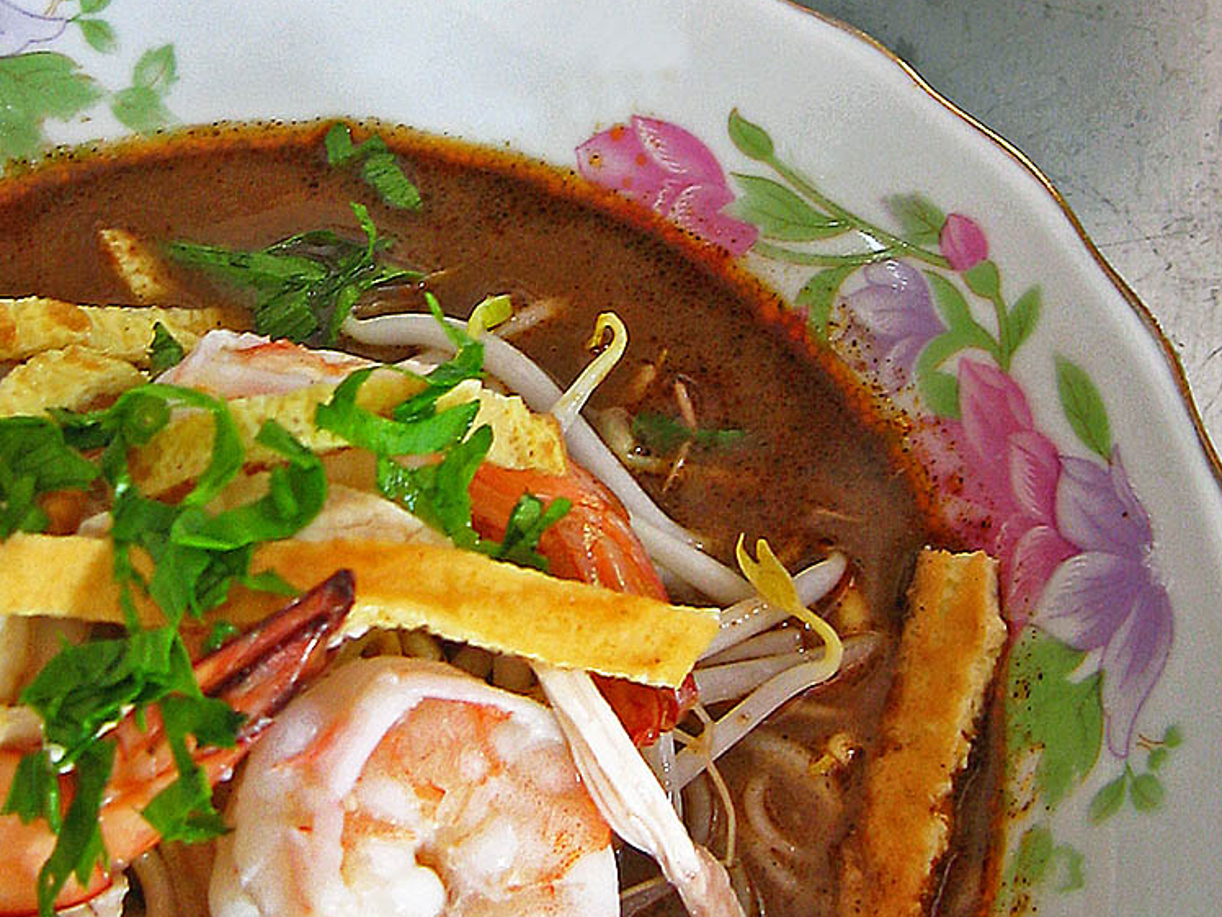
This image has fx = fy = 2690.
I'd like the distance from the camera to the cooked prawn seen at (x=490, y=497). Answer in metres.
0.285 m
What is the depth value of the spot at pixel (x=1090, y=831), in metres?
0.281 m
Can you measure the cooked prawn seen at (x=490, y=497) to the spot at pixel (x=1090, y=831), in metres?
0.072 m
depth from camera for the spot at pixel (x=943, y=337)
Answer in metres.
0.310 m
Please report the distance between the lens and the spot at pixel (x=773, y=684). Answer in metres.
0.293 m
